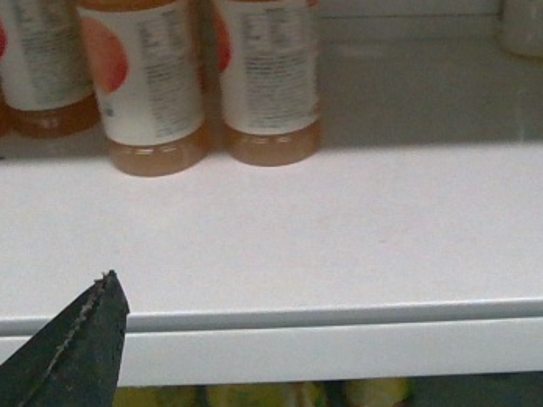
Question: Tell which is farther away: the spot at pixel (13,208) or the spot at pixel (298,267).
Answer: Of the spot at pixel (13,208) and the spot at pixel (298,267), the more remote from the camera is the spot at pixel (13,208).

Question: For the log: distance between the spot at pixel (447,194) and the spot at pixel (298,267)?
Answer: Between the spot at pixel (447,194) and the spot at pixel (298,267), the distance is 0.105 metres.

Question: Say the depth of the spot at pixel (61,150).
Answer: The spot at pixel (61,150) is at a depth of 0.423 metres.

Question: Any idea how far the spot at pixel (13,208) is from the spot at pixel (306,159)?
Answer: The spot at pixel (13,208) and the spot at pixel (306,159) sit about 0.175 metres from each other.

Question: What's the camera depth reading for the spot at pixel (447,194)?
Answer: The camera is separated from the spot at pixel (447,194) by 0.357 metres.

